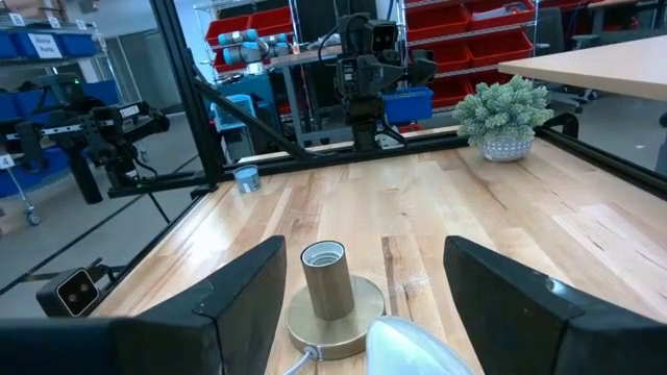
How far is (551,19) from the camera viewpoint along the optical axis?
9.822 ft

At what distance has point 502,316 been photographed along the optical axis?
7.6 centimetres

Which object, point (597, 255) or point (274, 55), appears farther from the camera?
point (274, 55)

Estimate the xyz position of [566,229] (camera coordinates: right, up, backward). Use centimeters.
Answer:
(27.4, -4.5, -40.2)

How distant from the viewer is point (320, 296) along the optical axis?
302mm

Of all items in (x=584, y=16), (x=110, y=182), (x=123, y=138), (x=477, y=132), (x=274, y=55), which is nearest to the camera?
(x=477, y=132)

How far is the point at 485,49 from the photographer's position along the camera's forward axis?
294.3 cm

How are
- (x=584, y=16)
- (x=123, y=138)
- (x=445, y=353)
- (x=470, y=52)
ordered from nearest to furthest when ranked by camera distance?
1. (x=445, y=353)
2. (x=123, y=138)
3. (x=470, y=52)
4. (x=584, y=16)

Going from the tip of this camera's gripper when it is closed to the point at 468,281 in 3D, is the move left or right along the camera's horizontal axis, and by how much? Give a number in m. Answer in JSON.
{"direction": "right", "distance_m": 0.025}

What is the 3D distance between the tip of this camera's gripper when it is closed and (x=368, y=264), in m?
0.306

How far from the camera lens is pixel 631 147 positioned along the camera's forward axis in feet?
7.404

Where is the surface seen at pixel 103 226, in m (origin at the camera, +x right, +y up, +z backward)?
(-1.568, -0.237, -2.277)

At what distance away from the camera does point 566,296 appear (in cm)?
6.8

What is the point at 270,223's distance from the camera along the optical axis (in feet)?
1.786

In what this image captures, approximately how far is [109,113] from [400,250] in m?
0.615

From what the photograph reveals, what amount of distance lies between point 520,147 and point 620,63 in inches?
16.62

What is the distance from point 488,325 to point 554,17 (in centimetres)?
381.8

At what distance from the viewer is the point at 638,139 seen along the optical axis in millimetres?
2361

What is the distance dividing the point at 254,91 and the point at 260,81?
7.5cm

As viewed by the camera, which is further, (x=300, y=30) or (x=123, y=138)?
(x=300, y=30)

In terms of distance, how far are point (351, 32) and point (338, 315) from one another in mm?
490

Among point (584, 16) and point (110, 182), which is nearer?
point (110, 182)

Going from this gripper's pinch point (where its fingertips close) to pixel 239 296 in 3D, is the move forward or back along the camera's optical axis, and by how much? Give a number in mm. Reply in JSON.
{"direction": "back", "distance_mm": 42}

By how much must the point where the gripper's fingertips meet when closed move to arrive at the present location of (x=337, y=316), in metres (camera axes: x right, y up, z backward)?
(-0.010, -0.095, -0.200)

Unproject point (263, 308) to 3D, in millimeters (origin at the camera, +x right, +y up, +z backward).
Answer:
(-17, -28, -81)

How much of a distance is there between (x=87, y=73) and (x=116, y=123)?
3.953 meters

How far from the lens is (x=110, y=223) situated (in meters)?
2.299
